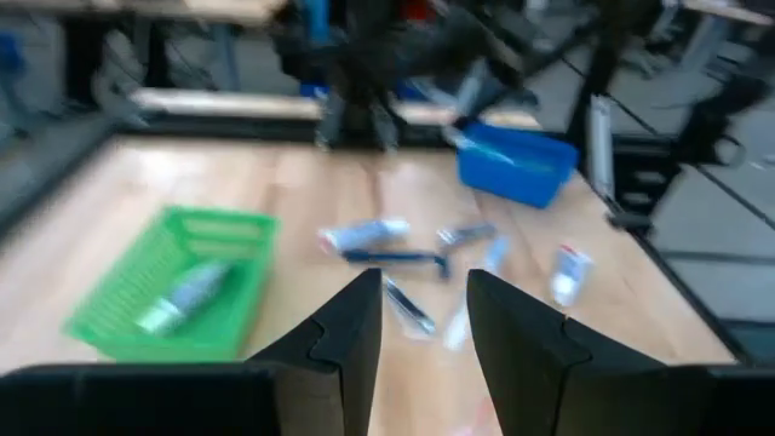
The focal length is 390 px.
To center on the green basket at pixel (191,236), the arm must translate left.
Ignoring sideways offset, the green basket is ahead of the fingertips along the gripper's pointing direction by 26.5 centimetres.
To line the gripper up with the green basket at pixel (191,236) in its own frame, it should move 21.0 centimetres to the left and 9.2 centimetres down.
